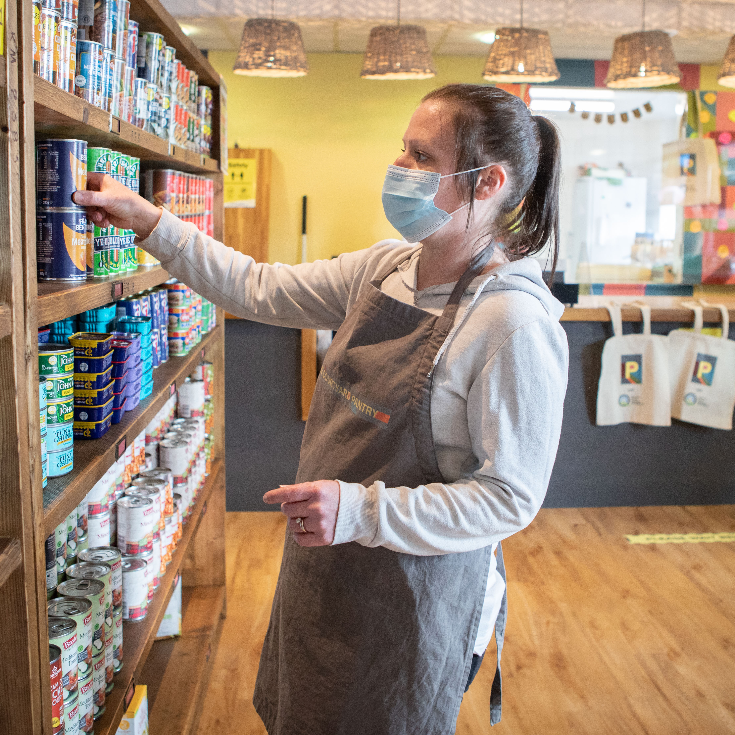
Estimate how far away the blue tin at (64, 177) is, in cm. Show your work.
Edge pixels: (61, 139), (61, 207)
True size ≈ 11.0 cm
Apparent size = 207 - 139 = 68 px
Focal length ≈ 810 px
Depth = focal length × true size / apparent size = 810 × 11.0 / 68 = 131.0 cm
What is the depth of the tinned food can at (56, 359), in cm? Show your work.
Edge pixels: (38, 359), (73, 359)
True size ≈ 5.5 cm
Apparent size = 73 - 38 = 35 px
Depth = focal length × true size / apparent size = 810 × 5.5 / 35 = 127.3 cm
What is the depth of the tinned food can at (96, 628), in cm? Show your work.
Edge pixels: (94, 594), (93, 655)
True size ≈ 10.8 cm
Apparent size = √((94 - 93)² + (655 - 594)²) = 61 px
Depth = focal length × true size / apparent size = 810 × 10.8 / 61 = 143.4 cm
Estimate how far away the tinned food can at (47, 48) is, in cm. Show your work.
Edge pixels: (49, 8), (46, 80)
True size ≈ 11.0 cm
Apparent size = √((49 - 46)² + (80 - 8)²) = 72 px
Depth = focal length × true size / apparent size = 810 × 11.0 / 72 = 123.8 cm
